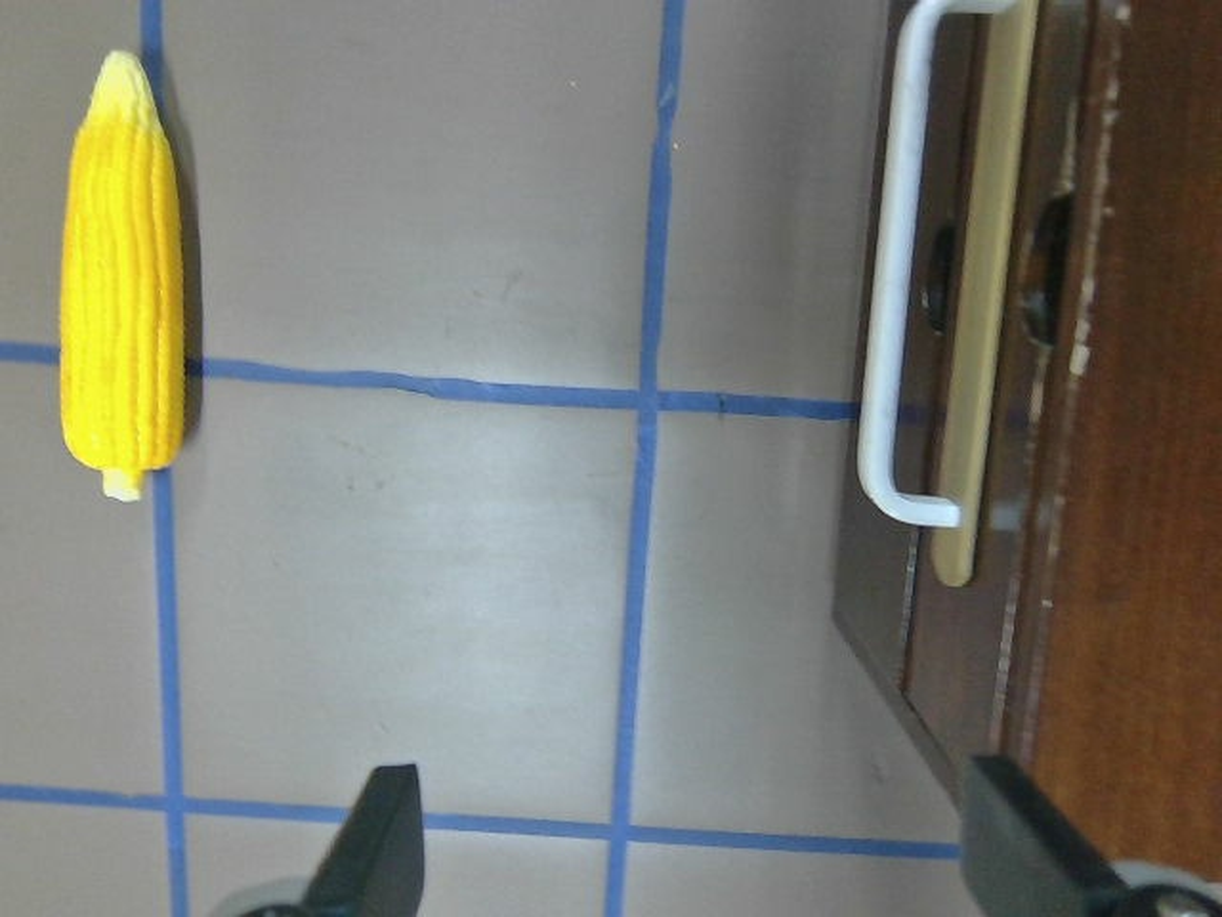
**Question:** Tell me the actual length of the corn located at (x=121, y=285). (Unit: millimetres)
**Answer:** 203mm

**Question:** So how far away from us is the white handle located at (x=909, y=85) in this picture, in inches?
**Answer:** 10.5in

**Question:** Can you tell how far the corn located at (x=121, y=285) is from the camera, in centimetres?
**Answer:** 39.4cm

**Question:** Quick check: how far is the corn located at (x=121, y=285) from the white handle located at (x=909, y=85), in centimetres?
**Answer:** 33.6cm

